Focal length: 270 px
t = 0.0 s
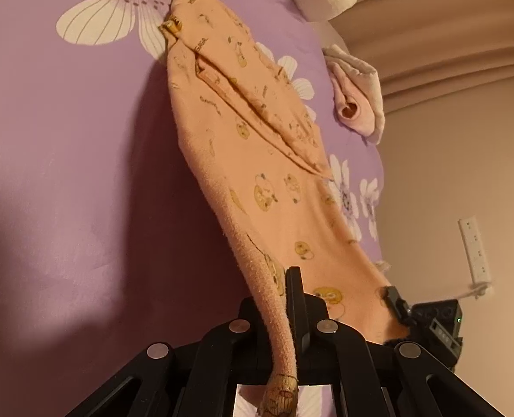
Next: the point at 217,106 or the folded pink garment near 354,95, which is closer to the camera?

the point at 217,106

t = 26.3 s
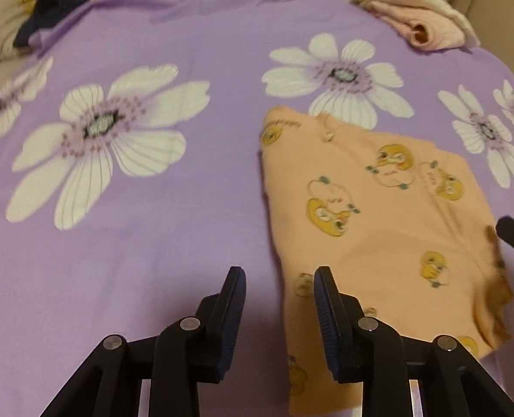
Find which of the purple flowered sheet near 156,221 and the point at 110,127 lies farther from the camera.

the point at 110,127

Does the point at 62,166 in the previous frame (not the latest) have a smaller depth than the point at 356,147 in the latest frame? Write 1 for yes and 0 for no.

1

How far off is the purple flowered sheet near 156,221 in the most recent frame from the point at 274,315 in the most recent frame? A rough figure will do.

about 4 inches

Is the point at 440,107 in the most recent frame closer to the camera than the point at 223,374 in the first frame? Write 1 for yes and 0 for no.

0

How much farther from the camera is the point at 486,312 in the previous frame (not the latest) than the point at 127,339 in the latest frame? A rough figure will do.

26 inches

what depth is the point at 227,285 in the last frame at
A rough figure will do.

about 4 inches

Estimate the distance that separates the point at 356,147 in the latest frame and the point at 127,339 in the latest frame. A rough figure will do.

about 9 inches

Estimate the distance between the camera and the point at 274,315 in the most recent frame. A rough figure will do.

about 6 inches

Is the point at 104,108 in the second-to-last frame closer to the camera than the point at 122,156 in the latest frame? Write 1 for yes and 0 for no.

1

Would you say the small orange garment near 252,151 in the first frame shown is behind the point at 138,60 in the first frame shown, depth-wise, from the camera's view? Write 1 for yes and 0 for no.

1

